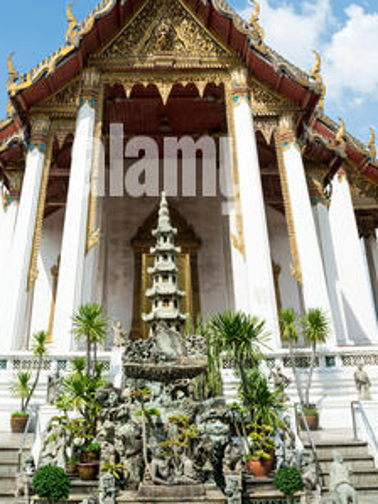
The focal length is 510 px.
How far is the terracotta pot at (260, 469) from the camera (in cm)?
635.9
